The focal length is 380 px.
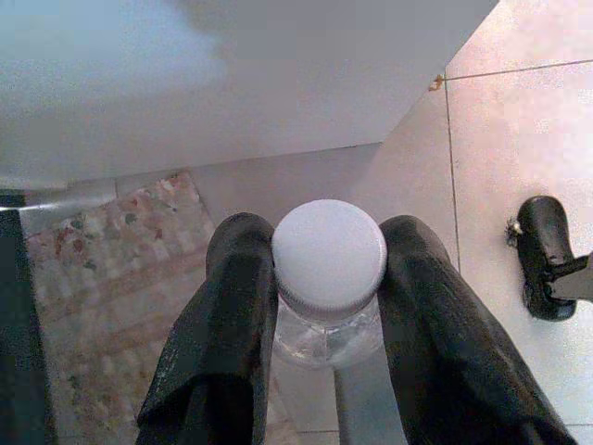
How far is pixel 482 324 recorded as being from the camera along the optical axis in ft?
0.20

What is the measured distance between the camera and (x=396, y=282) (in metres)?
0.08

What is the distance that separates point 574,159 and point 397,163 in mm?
272

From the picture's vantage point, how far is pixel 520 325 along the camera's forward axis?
0.61 metres

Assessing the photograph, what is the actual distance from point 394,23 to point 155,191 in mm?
563

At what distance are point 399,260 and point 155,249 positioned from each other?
2.150 feet

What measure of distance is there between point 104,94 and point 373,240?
21.8 centimetres

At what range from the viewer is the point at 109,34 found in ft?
0.53

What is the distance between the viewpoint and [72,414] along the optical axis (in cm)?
71.4

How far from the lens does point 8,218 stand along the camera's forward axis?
66.6cm

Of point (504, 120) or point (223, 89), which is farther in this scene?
point (504, 120)

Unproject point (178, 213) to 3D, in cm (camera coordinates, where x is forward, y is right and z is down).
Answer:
(66.0, -21.2, -1.5)

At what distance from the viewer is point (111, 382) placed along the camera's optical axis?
2.302 feet

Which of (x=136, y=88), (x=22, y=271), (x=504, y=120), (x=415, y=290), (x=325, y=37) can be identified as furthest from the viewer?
(x=22, y=271)

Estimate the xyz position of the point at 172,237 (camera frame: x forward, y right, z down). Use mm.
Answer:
(666, -224, 28)

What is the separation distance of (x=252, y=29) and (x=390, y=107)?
22.1 cm

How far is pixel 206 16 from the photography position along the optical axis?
0.514ft

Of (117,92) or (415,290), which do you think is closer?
(415,290)

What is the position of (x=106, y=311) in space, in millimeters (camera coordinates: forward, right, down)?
(690, -355, 163)

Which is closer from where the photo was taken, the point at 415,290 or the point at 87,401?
the point at 415,290

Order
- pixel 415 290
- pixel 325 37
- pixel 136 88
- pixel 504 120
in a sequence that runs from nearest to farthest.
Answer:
pixel 415 290, pixel 325 37, pixel 136 88, pixel 504 120

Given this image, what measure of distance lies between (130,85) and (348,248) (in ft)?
0.65

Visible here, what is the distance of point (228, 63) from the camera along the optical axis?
20.8cm
